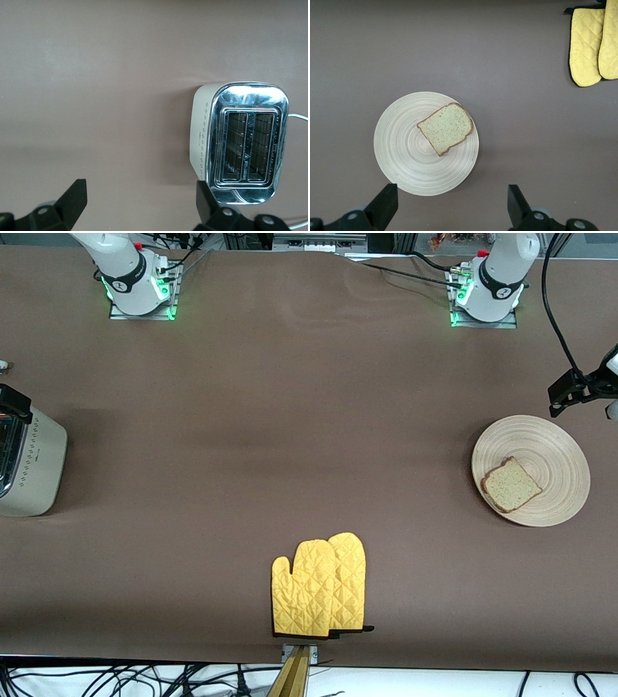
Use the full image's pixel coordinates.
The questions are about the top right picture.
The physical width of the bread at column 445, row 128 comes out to six inches.
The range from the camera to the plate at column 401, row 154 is twenty-two inches.
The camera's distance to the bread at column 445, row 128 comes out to twenty-one inches.
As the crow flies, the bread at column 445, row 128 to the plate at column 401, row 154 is six inches.
